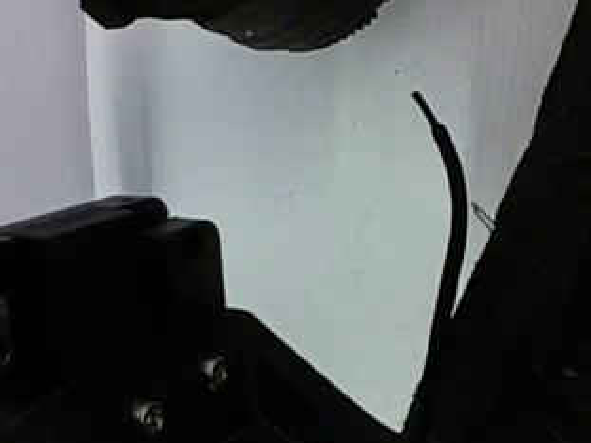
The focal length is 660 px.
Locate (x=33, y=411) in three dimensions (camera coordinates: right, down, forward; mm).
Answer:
(-46, 32, 104)

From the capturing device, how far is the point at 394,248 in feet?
0.916

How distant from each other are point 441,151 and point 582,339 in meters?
0.144

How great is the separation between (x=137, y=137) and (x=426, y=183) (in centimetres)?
32.1

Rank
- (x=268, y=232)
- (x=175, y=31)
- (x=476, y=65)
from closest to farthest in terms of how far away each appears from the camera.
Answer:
(x=476, y=65) → (x=268, y=232) → (x=175, y=31)

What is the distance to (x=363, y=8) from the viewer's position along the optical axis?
0.229m

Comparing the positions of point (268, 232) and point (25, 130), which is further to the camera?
point (25, 130)

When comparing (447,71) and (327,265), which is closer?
(447,71)

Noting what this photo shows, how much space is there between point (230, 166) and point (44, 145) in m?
0.317

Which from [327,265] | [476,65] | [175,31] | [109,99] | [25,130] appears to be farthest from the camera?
[25,130]

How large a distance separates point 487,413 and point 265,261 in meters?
0.270

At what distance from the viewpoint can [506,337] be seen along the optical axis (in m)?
0.118

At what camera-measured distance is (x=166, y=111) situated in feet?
1.491

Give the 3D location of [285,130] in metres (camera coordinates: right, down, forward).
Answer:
(-0.005, -0.046, 0.330)

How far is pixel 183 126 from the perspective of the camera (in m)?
0.438

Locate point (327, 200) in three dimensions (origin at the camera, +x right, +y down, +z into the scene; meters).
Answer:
(0.015, -0.010, 0.313)

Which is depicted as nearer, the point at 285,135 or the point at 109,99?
the point at 285,135

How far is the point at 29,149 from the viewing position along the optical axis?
612mm

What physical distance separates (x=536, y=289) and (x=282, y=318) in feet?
0.894

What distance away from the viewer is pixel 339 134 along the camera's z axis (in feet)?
0.963

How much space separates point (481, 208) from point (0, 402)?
0.176 meters

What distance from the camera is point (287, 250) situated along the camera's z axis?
13.96 inches

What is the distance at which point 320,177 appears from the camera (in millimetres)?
314
